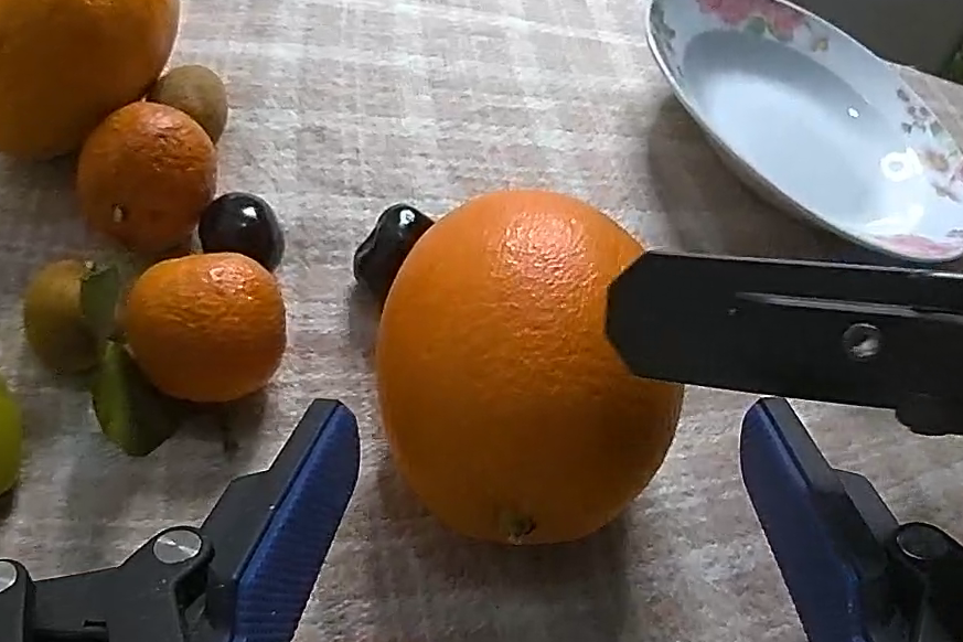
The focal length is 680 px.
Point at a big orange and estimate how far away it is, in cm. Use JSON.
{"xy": [520, 426], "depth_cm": 11.0}
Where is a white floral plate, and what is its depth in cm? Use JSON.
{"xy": [814, 122], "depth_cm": 31.1}
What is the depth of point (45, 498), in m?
0.11
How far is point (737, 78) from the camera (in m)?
0.31
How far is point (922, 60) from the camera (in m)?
0.88
